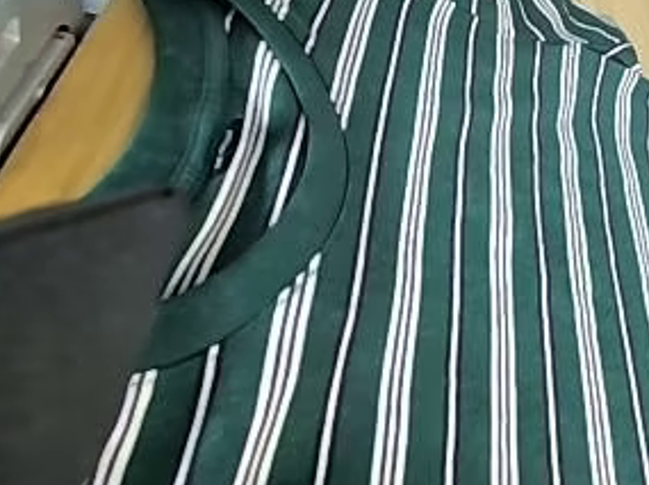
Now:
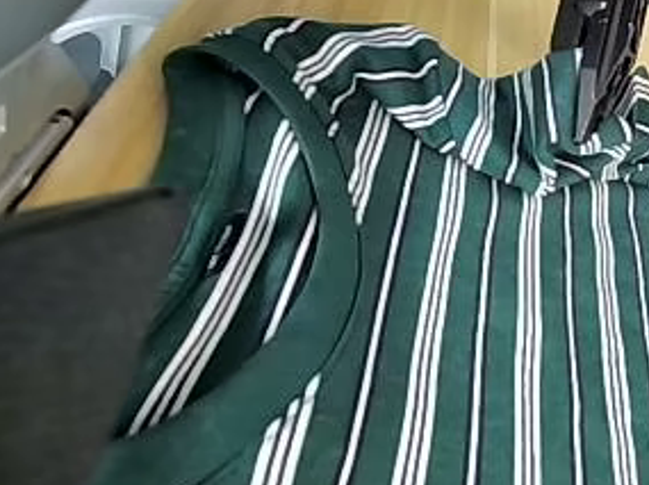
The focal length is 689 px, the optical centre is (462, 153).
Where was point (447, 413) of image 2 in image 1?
[432, 284]
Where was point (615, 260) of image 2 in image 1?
[579, 161]
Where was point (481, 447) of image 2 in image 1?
[462, 311]
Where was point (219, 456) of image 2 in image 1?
[240, 316]
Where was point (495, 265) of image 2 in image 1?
[469, 165]
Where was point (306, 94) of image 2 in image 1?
[279, 15]
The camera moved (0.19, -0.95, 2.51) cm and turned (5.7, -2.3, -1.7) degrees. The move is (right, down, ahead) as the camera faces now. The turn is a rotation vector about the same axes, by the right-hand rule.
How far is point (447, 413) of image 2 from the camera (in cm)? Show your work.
Same point in image 1: (432, 284)
Lens distortion: small
Without the rotation = (432, 284) rotated by (-5.7, 2.3, 1.7) degrees = (454, 356)
Shift in y = 356 - 413 = -57 px
Pixels from centre = 356 - 153 = 203 px
Depth = (focal length * move down - pixels from centre * move ahead) / shift = (689 * (-0.95) - 203 * 2.51) / (-57) = (-654.55 - 509.53) / (-57) = -1164.08 / (-57) = 20.4 cm
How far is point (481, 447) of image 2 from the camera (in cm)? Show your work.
Same point in image 1: (462, 311)
Lens distortion: small
Without the rotation = (462, 311) rotated by (-5.7, 2.3, 1.7) degrees = (484, 386)
Shift in y = 386 - 447 = -61 px
Pixels from centre = 386 - 153 = 233 px
Depth = (focal length * move down - pixels from centre * move ahead) / shift = (689 * (-0.95) - 233 * 2.51) / (-61) = (-654.55 - 584.83) / (-61) = -1239.38 / (-61) = 20.3 cm
